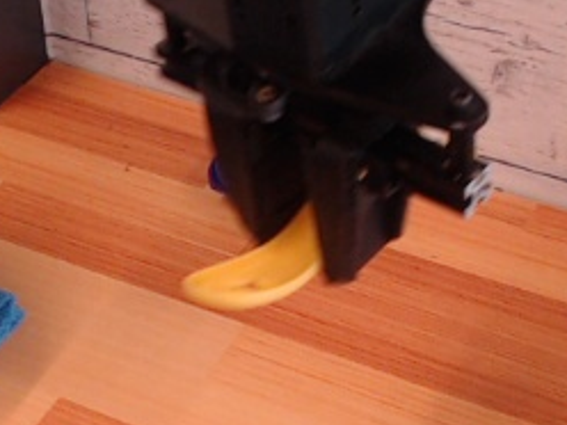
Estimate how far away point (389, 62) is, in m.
0.324
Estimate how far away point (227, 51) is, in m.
0.337
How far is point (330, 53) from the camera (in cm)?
31.9
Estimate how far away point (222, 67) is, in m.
0.352
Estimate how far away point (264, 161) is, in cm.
36.5
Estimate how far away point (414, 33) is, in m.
0.329
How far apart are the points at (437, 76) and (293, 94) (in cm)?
4.4
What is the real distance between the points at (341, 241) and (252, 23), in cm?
6.1
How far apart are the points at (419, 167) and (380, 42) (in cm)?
3.2
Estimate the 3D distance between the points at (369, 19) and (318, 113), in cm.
2.8
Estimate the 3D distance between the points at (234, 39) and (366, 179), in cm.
4.6
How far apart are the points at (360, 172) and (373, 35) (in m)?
0.033
